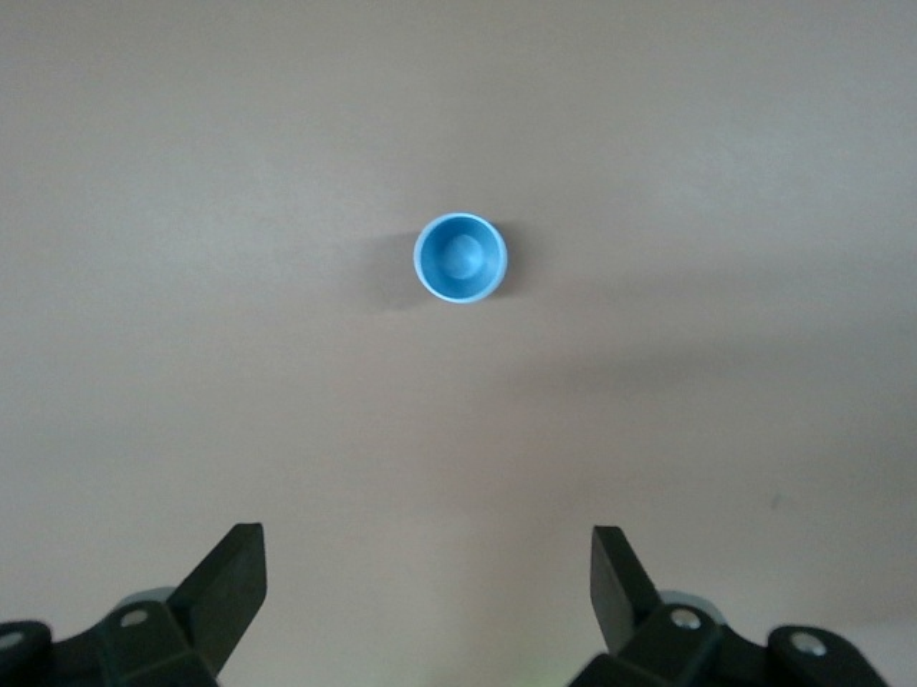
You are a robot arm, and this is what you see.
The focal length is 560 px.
> Need the left-right offset of the blue cup at (460, 251) wrt the fingertips. Give it in inches.
Right: 0.3 inches.
> To line the tool tip up with the blue cup at (460, 251), do you move up or down in the image?
Up.
> How far from the camera would you say the blue cup at (460, 251) is in inches?
Approx. 22.1 inches.
